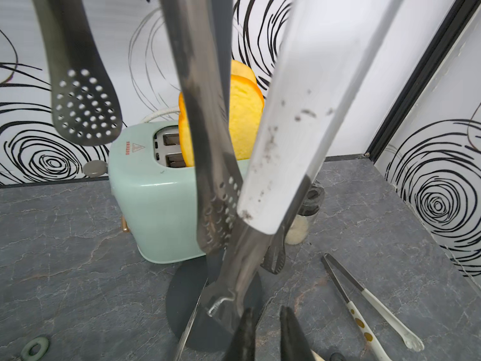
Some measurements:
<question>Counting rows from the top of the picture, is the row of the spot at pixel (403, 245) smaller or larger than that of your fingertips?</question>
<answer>smaller</answer>
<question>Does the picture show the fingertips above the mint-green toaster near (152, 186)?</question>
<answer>no</answer>
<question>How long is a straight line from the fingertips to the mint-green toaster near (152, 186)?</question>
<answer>192 millimeters</answer>
